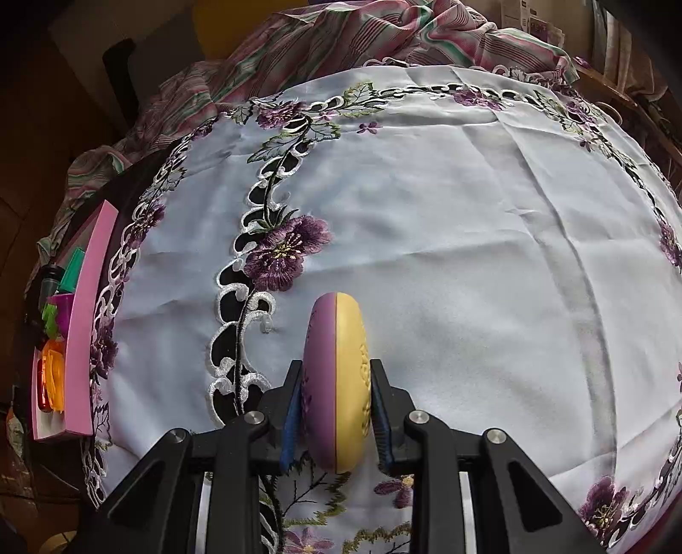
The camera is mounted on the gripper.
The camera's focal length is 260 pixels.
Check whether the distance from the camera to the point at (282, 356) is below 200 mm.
yes

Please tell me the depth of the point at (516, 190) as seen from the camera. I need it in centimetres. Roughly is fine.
approximately 15 cm

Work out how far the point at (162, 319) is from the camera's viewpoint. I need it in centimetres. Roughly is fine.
approximately 16 cm

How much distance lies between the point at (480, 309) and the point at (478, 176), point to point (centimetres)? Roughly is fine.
approximately 11 cm

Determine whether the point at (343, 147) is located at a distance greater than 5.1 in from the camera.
yes

